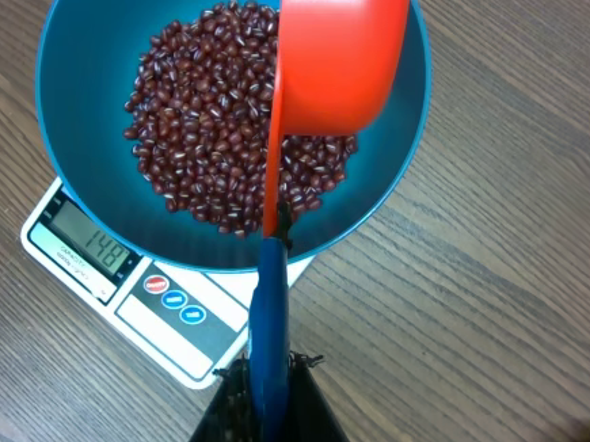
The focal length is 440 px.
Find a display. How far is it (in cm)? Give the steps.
Pixel: (72, 224)
Endpoints: (58, 212), (121, 264)
Apparent span = sqrt((121 - 58)^2 + (264 - 212)^2) = 82 px
Actual span ≈ 5.0 cm
Distance from the camera = focal length * actual span / apparent span = 440 * 5.0 / 82 = 26.8 cm
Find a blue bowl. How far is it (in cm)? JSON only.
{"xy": [109, 14], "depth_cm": 21.3}
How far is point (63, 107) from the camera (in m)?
0.20
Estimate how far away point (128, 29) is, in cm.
22.7
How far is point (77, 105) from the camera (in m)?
0.20
